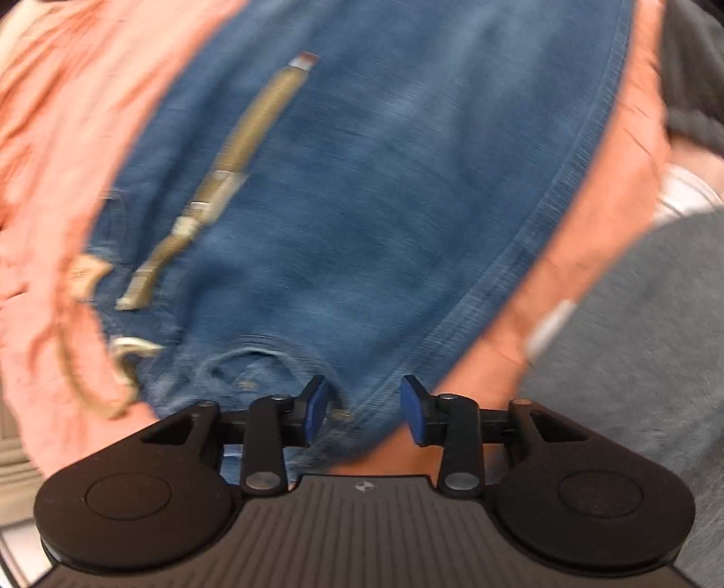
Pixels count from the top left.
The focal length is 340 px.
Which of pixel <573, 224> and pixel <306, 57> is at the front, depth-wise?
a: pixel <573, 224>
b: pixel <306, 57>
a
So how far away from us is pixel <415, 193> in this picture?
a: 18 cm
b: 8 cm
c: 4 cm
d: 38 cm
a
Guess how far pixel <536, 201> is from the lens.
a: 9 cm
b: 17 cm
b
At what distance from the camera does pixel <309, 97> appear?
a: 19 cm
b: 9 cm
a
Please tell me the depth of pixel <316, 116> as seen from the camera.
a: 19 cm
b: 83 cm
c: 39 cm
a
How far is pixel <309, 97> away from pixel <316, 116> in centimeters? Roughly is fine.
2 cm
